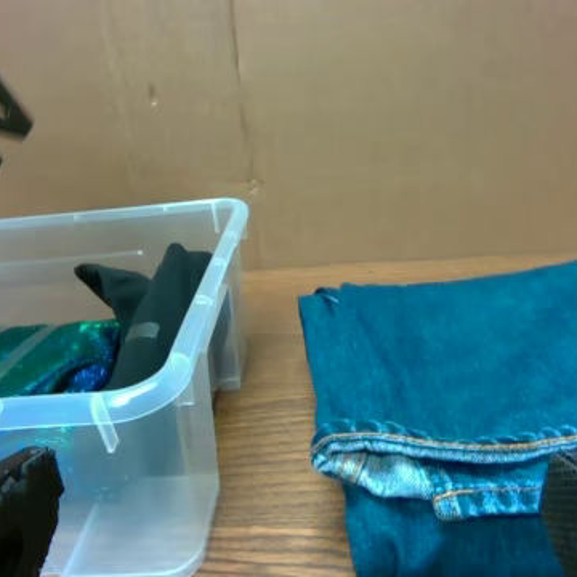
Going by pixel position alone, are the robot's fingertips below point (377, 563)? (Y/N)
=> N
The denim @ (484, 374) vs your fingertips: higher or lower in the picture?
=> higher
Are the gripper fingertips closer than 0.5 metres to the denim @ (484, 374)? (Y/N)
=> Y
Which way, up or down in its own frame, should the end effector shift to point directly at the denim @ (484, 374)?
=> down
